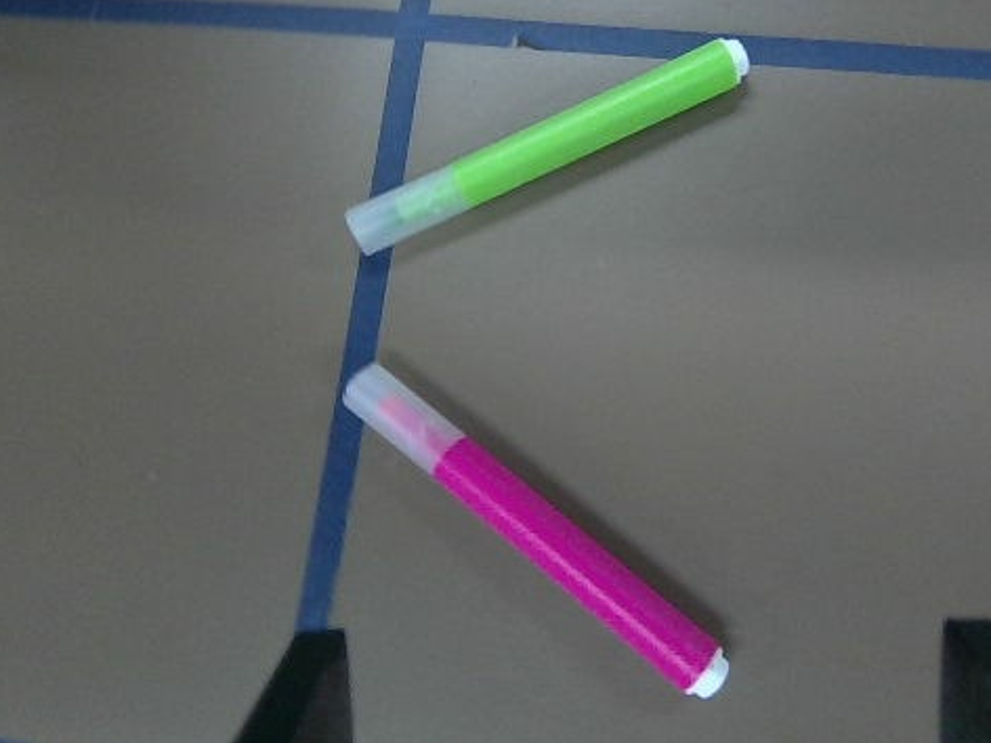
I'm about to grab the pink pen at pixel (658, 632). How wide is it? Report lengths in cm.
about 1.6 cm

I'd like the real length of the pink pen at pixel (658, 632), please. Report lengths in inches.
about 5.3 in

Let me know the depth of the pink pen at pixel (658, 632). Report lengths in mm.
about 262 mm

